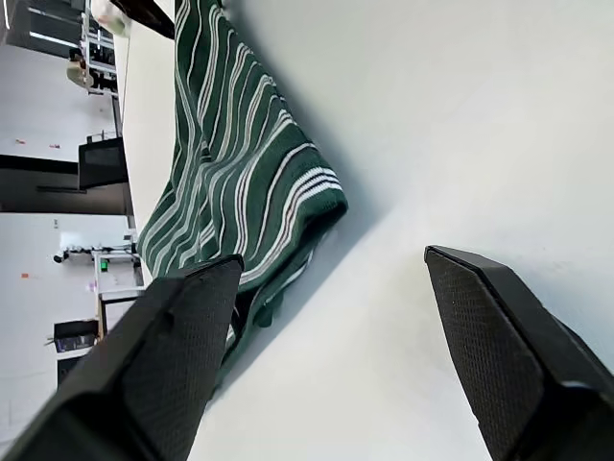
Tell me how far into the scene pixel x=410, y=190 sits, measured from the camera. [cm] 11.6cm
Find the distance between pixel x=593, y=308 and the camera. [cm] 7.9cm
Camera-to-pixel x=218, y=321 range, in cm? 8.4cm
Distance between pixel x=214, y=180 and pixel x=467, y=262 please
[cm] 20.1cm
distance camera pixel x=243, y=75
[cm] 19.4cm
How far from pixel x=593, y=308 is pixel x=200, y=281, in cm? 10.6cm
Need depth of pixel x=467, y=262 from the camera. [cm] 7.5cm
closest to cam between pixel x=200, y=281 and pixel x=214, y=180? pixel x=200, y=281
